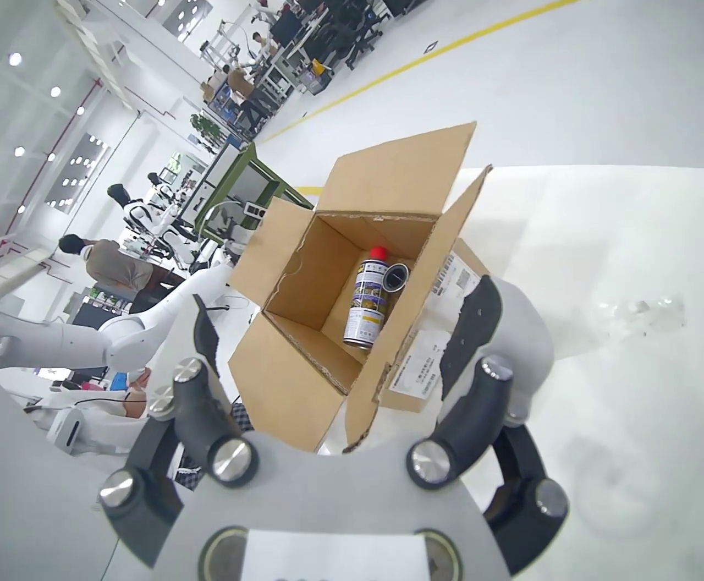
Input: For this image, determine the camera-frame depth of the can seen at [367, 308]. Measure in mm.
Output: 465
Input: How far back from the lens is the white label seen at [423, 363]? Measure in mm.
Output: 343
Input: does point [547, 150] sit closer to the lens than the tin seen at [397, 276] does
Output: no
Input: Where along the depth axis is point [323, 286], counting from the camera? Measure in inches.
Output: 23
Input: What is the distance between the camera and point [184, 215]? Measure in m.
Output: 1.89
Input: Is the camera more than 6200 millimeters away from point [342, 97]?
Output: no
